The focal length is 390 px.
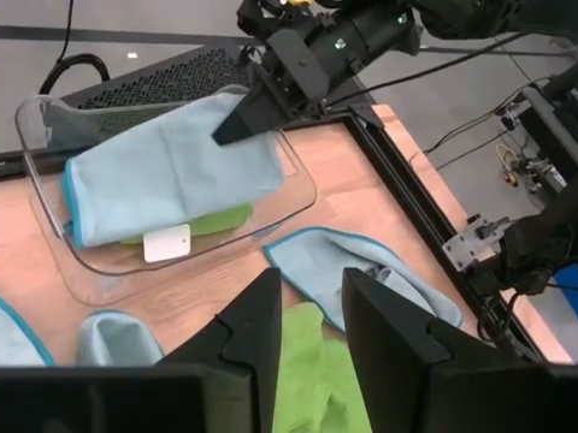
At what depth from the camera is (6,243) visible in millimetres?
341

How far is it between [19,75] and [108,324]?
144.9 cm

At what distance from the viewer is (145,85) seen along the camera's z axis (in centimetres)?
89.0

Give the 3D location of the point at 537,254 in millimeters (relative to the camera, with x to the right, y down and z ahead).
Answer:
(352, 54, 558)

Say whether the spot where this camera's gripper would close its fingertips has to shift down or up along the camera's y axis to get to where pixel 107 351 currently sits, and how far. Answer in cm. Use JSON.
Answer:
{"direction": "down", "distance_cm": 8.0}

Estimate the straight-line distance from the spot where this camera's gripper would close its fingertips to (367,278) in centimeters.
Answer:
1.8

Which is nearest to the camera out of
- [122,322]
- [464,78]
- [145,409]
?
[145,409]

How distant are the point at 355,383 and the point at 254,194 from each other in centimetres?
25.4

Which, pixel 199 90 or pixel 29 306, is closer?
pixel 29 306

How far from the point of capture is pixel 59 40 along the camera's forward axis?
1512mm

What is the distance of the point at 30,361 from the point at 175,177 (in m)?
0.198

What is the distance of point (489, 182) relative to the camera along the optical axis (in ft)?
10.330

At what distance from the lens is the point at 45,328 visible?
0.324 m

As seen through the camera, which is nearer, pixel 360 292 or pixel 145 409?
pixel 145 409

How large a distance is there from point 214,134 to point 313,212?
0.247m

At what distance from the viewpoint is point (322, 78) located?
281 millimetres

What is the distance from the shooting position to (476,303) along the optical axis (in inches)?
25.85

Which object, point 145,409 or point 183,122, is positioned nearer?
point 145,409

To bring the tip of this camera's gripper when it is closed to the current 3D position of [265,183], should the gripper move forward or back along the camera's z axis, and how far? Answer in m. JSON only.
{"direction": "forward", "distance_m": 0.273}

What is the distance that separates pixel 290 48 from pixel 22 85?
144.9 centimetres

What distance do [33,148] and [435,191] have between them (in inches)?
26.82

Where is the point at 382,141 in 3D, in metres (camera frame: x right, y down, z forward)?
(0.177, -0.143, 0.748)

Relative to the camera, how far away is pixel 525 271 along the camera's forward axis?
586 mm

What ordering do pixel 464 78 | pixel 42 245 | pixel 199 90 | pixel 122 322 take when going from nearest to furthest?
1. pixel 122 322
2. pixel 42 245
3. pixel 199 90
4. pixel 464 78

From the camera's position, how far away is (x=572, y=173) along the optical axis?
3.128ft

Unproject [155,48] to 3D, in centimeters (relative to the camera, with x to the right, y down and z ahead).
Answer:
(-60.9, -76.8, 176.0)

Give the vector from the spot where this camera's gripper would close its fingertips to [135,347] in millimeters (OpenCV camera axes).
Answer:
(-136, 90, 213)
